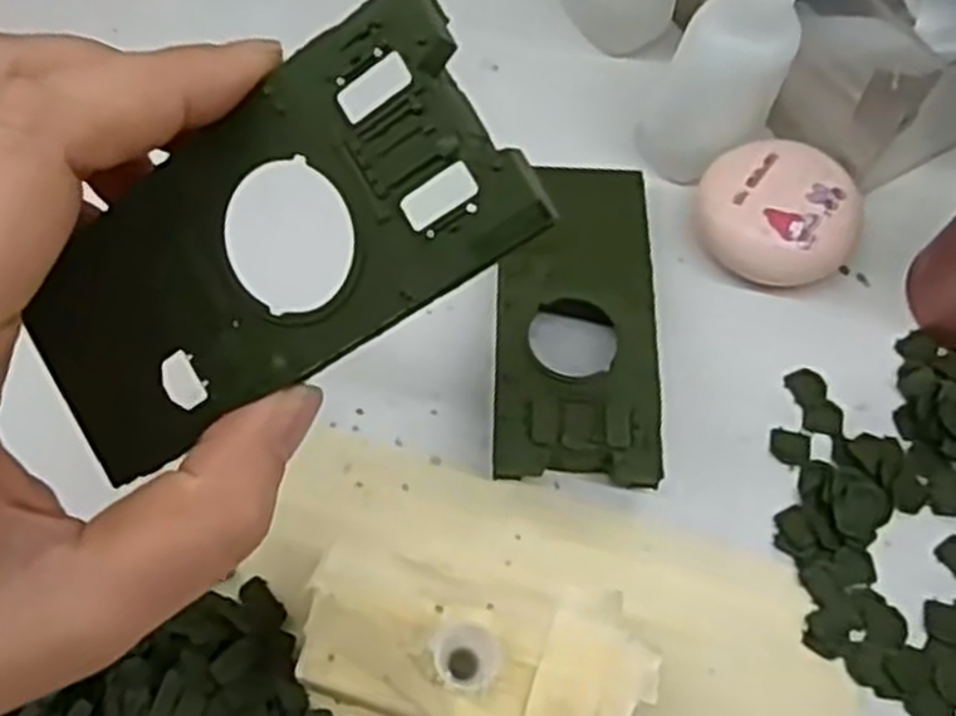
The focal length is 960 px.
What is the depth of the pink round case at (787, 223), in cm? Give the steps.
Endpoints: (693, 213), (862, 213)
Physical size ~ 5.3 cm
Size in the image = 862 - 693 = 169 px
Depth = focal length * physical size / size in the image = 960 * 5.3 / 169 = 30.1 cm
